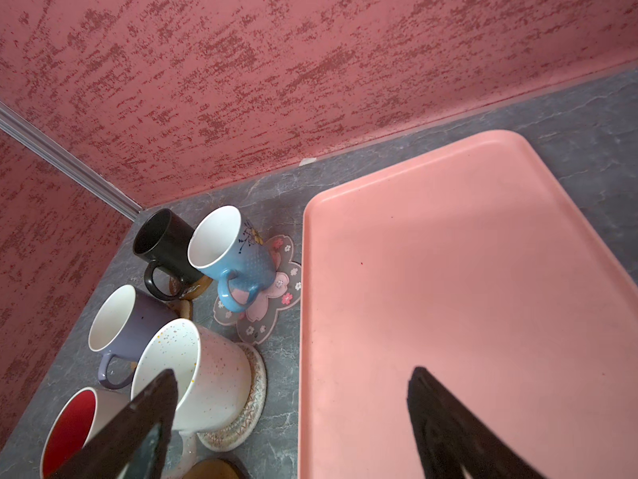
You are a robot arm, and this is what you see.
closest to end effector among the pink flower coaster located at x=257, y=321 and the speckled white cup:
the speckled white cup
TCP advance needed to reach the tray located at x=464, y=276:
15.0 cm
the tray lateral side relative to the gripper:
right
